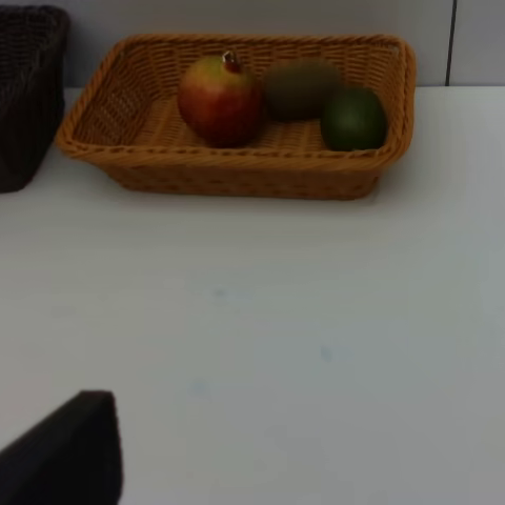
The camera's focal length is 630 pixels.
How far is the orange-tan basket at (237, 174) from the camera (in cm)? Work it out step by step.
True size ≈ 29.7 cm
Opposite edges: (65, 115), (414, 117)
Size in the image = √((414 - 65)² + (117 - 115)²) = 349 px
Distance = focal length × true size / size in the image = 630 × 29.7 / 349 = 53.6 cm
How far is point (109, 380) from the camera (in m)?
0.444
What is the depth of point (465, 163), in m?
0.589
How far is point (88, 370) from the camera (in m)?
0.451
